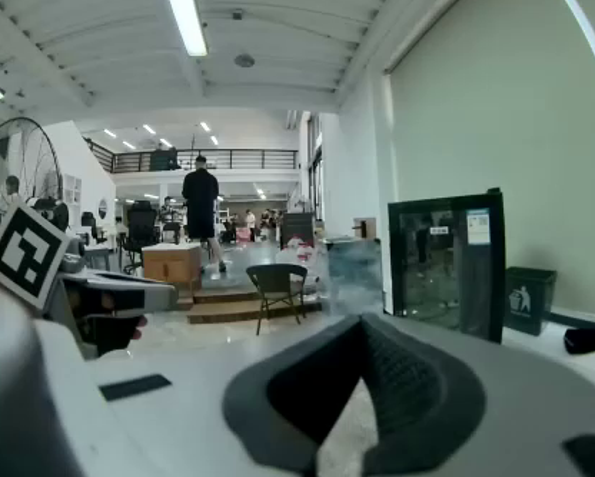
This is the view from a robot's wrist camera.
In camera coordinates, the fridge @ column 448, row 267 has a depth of 57 cm.
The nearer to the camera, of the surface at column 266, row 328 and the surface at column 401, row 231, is the surface at column 401, row 231.
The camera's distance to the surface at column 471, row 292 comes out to 52 cm.
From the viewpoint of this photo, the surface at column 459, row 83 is 91 cm away.
